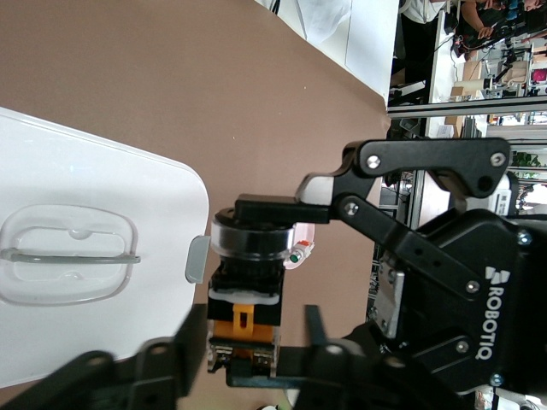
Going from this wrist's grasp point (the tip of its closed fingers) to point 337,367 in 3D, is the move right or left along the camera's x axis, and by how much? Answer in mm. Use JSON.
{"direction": "right", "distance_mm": 30}

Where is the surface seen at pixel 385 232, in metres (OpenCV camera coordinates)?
(0.046, 0.010, 0.139)

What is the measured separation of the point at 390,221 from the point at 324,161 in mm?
855

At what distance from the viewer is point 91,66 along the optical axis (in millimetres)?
452

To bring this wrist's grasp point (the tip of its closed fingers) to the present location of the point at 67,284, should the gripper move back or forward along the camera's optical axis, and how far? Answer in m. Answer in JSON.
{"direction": "forward", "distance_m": 0.158}

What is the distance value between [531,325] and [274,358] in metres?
0.106

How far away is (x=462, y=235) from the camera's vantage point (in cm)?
13.5

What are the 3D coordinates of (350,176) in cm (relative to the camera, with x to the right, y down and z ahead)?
(3.2, -1.4, 14.1)

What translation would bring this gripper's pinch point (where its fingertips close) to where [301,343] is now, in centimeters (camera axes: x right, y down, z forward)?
(8.4, 33.7, 81.0)

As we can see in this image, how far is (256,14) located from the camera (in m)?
0.691

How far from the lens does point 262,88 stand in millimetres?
731

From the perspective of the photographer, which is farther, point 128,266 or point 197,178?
point 197,178

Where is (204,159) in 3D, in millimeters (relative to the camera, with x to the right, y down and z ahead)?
(-135, -93, 626)

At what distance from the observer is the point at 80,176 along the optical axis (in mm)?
319

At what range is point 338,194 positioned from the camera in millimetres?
141

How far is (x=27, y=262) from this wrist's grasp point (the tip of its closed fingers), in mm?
246

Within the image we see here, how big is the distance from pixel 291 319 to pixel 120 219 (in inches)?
26.17

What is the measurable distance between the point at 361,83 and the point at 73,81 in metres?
0.908

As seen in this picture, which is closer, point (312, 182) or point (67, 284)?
point (312, 182)

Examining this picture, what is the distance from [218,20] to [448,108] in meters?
1.111

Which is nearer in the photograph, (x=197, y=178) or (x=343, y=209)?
(x=343, y=209)

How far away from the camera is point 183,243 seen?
42.9 cm

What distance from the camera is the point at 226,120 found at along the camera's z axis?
0.657m

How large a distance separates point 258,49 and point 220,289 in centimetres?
69.5

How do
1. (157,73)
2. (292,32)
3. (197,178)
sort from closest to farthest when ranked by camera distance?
(197,178) → (157,73) → (292,32)

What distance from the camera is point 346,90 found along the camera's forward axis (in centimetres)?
103.3

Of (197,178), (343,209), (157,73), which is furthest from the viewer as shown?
(157,73)
